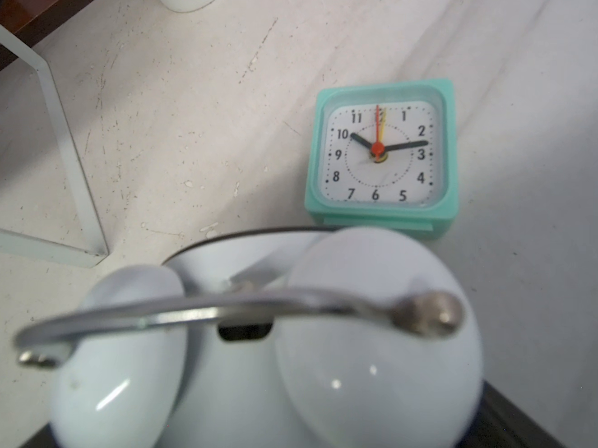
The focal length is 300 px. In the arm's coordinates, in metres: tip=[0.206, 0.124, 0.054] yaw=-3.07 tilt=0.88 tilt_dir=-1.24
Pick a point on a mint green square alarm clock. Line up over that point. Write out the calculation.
Mint green square alarm clock: pixel (381, 166)
Spot straight below the gripper: (317, 360)
Gap right in the image ≈ 0.035 m
Gap up in the image ≈ 0.074 m
Image right, in the arm's axes = (cos(yaw), sin(yaw)) = (cos(-3.07), sin(-3.07)) = (-0.997, -0.072)
Image up, in the arm's axes = (-sin(yaw), cos(yaw)) = (0.072, -0.997)
Move = gap right × image right + gap up × image up = 0.035 × (-0.997, -0.072) + 0.074 × (0.072, -0.997) = (-0.030, -0.076) m
Goal = tip + move = (0.206, 0.124) + (-0.030, -0.076) = (0.176, 0.048) m
Distance to move = √((-0.030)² + (-0.076)²) = 0.082 m
Already lined up (within 0.02 m)? 0.082 ≥ 0.02, so no
